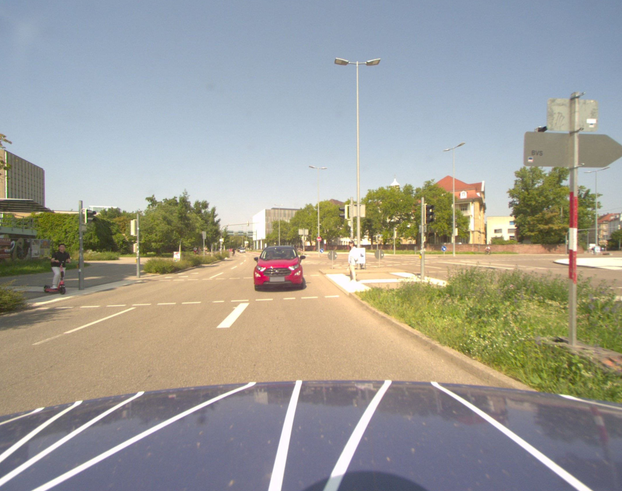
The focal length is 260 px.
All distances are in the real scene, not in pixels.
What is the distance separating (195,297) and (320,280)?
5647 mm

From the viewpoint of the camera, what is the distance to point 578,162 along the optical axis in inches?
111

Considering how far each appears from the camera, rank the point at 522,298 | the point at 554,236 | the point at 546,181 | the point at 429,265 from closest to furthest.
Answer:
1. the point at 546,181
2. the point at 522,298
3. the point at 429,265
4. the point at 554,236

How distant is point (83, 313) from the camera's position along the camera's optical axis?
22.8ft

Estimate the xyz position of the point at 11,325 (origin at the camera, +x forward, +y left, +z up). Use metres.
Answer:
(5.88, 7.09, -1.90)

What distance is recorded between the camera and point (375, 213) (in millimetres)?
63660

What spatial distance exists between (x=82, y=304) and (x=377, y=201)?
7830 cm

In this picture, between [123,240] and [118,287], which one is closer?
[118,287]

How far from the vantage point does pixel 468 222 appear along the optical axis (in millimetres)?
67256

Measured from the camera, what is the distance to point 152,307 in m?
7.55

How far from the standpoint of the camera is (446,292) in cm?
582

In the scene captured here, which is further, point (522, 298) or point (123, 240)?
point (123, 240)

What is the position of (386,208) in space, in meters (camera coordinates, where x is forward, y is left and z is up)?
(72.30, -20.13, 10.02)

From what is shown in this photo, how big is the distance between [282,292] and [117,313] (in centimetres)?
495

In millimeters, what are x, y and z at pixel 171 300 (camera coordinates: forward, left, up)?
(8484, 4645, -1836)

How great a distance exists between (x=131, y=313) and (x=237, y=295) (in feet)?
10.5

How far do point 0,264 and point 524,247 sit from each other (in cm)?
8353

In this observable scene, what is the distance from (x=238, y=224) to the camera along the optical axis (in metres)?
41.6

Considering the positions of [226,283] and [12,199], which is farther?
[12,199]

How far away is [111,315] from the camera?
22.0 feet

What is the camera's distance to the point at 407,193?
242 feet

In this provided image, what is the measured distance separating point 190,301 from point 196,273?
31.9ft

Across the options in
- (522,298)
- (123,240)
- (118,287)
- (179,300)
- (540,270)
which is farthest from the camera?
(123,240)
